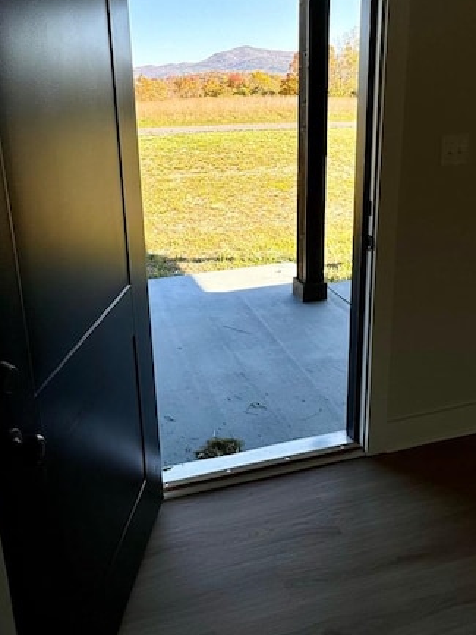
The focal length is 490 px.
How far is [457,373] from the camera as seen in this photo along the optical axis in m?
2.29

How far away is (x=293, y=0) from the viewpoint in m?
3.11

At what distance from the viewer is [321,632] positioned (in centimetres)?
166

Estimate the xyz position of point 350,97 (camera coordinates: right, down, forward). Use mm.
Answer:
(806, -1598, 3368)

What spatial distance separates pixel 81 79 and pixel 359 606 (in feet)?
5.60

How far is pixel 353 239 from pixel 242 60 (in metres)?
2.84

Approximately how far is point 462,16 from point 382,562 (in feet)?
6.10

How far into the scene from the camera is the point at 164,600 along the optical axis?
172 centimetres

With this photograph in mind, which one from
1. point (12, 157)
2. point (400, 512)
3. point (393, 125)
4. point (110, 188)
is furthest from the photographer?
point (400, 512)

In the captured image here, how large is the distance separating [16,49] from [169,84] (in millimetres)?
3863

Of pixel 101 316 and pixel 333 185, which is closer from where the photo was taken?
pixel 101 316

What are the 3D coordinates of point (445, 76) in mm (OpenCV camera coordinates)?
(744, -874, 1695)

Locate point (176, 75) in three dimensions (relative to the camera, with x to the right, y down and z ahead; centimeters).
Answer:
(-57, -225, 418)

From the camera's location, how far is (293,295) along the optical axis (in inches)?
155

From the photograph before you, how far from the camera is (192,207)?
512 centimetres

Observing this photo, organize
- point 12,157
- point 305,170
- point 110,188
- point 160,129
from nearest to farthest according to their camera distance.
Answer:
1. point 12,157
2. point 110,188
3. point 305,170
4. point 160,129

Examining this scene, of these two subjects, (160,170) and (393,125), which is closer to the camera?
(393,125)

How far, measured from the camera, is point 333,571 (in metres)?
1.83

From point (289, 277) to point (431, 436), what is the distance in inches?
83.8

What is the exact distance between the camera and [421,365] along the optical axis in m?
2.20

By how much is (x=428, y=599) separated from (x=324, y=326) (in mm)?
1908

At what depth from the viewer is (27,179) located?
889mm

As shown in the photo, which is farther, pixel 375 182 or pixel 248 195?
pixel 248 195
